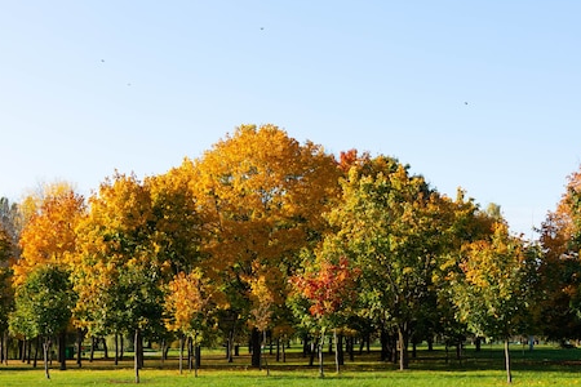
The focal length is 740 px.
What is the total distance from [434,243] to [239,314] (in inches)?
563

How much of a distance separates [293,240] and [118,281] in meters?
14.7

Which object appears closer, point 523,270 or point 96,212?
point 523,270

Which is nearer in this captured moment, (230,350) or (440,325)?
(440,325)

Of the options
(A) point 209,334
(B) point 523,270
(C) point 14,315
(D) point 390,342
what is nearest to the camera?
(B) point 523,270

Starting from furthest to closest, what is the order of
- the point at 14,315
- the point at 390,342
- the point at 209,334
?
the point at 390,342 > the point at 14,315 > the point at 209,334

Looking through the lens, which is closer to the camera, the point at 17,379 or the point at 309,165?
the point at 17,379

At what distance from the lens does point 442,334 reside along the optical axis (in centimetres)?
6204

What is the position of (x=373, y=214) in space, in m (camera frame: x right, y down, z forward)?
(5.52, 1.42, 49.07)

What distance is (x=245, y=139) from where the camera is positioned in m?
52.2

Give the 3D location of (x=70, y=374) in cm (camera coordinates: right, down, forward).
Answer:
(-1386, 1142, 4622)

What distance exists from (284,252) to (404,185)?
991 centimetres

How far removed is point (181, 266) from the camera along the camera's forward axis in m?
50.4

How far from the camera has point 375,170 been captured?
6425 centimetres

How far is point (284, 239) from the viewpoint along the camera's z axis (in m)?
51.6

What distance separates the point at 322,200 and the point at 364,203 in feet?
16.6

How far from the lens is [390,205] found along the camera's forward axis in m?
50.0

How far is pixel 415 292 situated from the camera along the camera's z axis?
5177cm

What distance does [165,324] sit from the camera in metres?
41.9

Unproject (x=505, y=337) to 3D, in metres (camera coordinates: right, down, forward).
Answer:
(10.34, 6.93, 35.35)

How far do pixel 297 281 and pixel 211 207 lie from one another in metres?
13.1

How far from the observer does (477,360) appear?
63.6 meters

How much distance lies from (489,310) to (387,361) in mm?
29125
